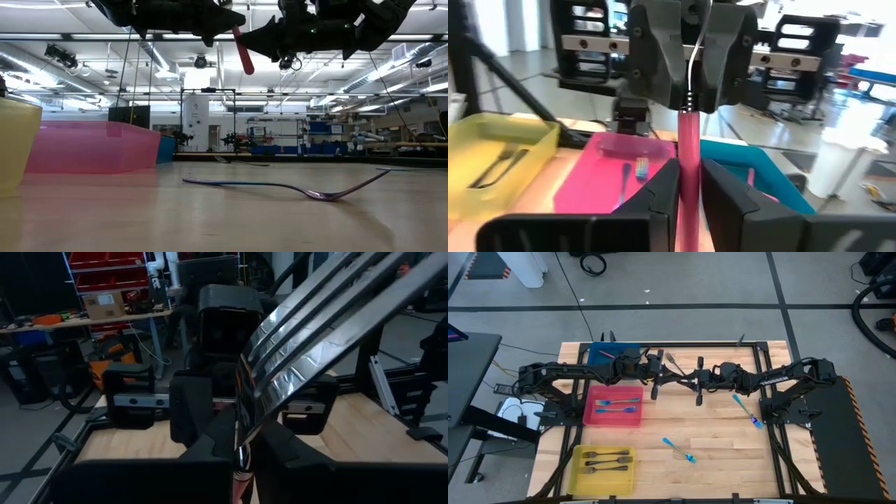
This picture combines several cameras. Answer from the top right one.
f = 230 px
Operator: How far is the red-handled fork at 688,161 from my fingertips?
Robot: Roughly 0.5 inches
